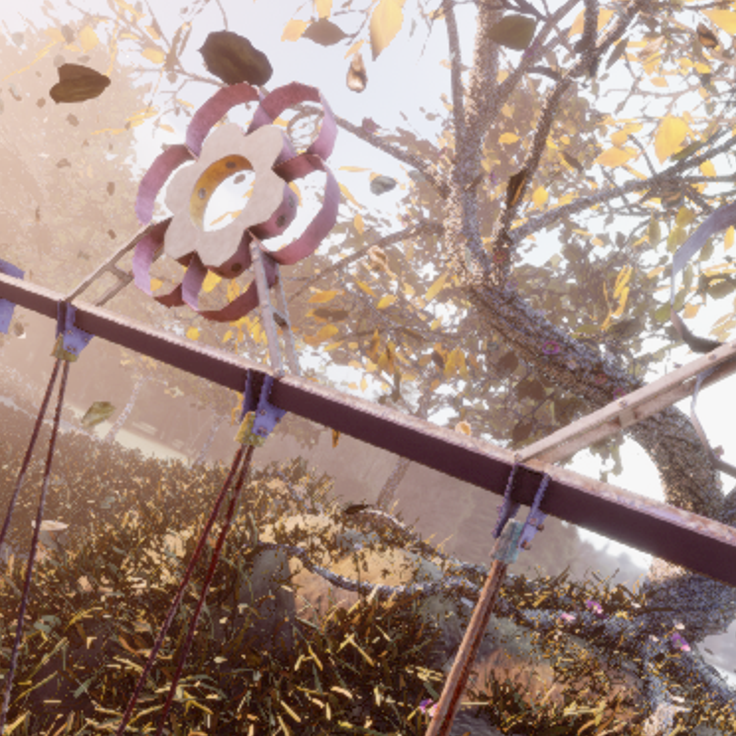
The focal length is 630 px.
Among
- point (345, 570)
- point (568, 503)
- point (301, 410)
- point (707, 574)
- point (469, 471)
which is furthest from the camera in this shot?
point (345, 570)

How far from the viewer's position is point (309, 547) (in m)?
13.0

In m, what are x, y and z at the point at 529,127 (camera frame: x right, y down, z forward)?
(8.90, -13.46, 41.25)

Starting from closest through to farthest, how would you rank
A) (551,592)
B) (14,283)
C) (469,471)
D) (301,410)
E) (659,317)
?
(469,471) < (301,410) < (14,283) < (551,592) < (659,317)

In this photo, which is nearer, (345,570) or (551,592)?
(345,570)

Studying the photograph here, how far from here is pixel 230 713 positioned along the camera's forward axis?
827cm

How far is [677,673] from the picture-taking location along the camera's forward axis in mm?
14010

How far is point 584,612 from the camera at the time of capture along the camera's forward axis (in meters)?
14.1

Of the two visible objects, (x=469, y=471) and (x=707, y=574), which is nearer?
(x=707, y=574)

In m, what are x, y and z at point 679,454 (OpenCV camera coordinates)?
(6.76, 2.05, 15.07)

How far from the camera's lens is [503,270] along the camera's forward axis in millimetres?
14486

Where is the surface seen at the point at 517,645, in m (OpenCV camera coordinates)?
(2.81, 5.34, 11.95)

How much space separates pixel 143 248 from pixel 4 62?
5162cm

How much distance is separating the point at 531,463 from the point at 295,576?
950 cm

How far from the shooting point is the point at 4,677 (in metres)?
8.19

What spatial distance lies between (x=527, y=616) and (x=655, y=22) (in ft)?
57.4

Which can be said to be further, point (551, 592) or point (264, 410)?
point (551, 592)

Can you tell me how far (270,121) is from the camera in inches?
125

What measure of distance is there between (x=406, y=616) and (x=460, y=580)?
58.5 inches

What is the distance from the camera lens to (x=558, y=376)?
14228 millimetres

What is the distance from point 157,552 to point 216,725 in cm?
511

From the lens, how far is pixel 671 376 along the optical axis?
6.21 feet

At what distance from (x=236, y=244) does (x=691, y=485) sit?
15.1 metres
